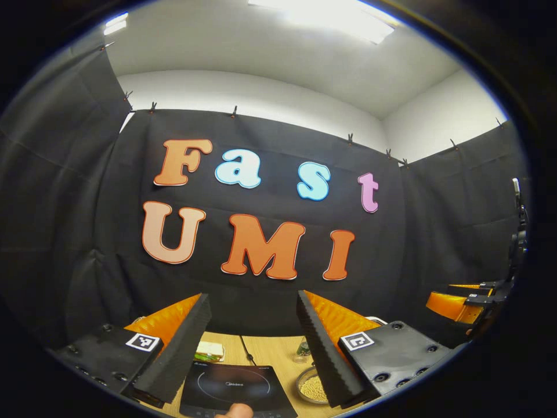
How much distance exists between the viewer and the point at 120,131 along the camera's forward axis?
0.730 metres

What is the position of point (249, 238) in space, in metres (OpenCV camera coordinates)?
(-0.124, 0.147, 0.782)

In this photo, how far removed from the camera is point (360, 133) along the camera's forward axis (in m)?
2.299

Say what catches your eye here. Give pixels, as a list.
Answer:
- pot (310,386)
- black induction cooktop (237,389)

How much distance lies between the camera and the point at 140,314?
23.48 inches

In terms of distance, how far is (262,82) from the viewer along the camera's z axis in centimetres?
203.8

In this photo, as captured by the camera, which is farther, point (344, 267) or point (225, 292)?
point (344, 267)

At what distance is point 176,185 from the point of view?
0.765 metres

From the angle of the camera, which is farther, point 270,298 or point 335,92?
point 335,92

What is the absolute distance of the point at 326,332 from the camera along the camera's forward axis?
84 millimetres

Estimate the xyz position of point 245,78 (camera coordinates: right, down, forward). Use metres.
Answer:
(-0.362, -2.116, 1.985)

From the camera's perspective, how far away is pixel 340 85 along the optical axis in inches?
82.63

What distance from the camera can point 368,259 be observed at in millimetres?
929

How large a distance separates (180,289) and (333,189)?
0.956 meters

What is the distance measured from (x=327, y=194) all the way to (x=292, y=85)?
2330 millimetres

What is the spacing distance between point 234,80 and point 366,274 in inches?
111.26

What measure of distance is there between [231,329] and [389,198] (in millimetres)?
1280
